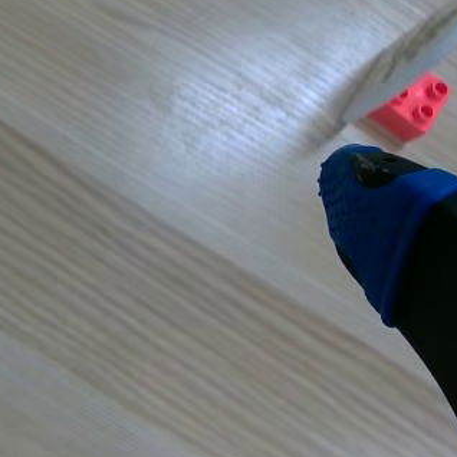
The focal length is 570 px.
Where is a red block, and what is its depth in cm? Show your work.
Location: (411, 108)
Edges: (386, 131), (448, 87)
Size in the image = √((448 - 386)² + (131 - 87)²) = 76 px
Real size ≈ 3.9 cm
Distance = focal length · real size / size in the image = 570 · 3.9 / 76 = 29.2 cm
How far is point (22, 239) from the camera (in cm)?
26.7
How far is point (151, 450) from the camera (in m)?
0.254
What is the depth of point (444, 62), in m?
0.323
